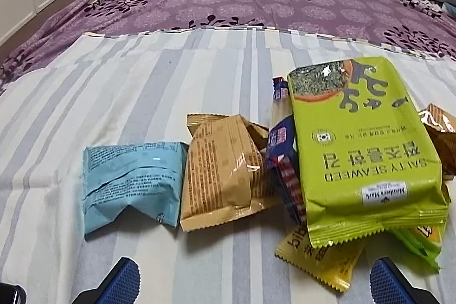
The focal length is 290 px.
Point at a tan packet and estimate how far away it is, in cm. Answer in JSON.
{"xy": [222, 174], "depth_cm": 18.6}
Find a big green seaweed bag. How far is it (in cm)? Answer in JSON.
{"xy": [362, 151], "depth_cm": 15.7}
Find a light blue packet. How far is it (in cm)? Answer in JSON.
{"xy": [132, 188], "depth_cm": 18.7}
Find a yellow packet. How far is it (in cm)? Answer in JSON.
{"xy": [320, 257], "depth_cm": 18.3}
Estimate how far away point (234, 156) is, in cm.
19.2
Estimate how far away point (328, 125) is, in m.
0.17
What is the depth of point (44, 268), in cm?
17.8
